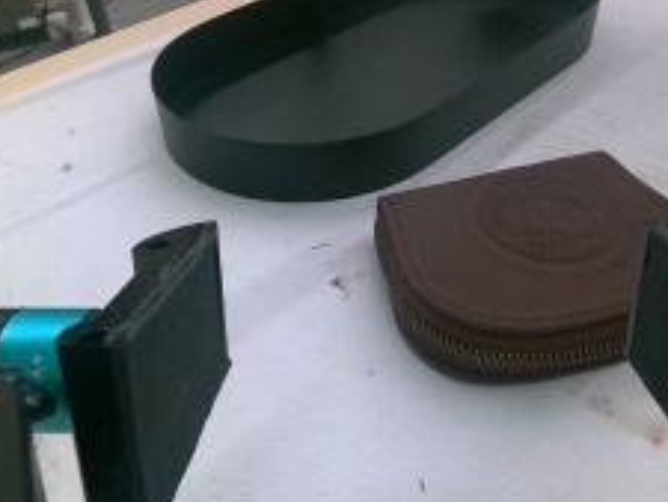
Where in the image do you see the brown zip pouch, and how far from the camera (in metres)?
[538, 265], 0.204 metres

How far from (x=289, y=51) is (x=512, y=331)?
25.8 centimetres

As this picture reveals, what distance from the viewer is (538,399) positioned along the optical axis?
0.198 metres

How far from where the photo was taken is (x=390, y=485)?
0.180 metres

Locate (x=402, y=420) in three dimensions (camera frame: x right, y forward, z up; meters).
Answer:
(0.021, 0.196, -0.052)

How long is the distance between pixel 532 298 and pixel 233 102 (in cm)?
21.2

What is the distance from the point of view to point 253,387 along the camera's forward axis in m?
0.208

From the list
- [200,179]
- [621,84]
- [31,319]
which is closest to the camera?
[31,319]

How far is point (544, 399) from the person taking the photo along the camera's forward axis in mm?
198

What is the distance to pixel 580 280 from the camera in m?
0.199

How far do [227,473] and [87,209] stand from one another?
5.93 inches

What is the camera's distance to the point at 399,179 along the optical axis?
0.942 ft

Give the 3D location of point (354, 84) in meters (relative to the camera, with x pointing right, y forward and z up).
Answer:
(0.012, 0.357, 0.092)

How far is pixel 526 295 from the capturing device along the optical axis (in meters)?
0.194

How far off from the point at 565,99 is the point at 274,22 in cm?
17.4

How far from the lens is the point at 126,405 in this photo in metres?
0.074

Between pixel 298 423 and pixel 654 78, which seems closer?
pixel 298 423

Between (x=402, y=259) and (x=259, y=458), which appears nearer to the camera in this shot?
(x=259, y=458)
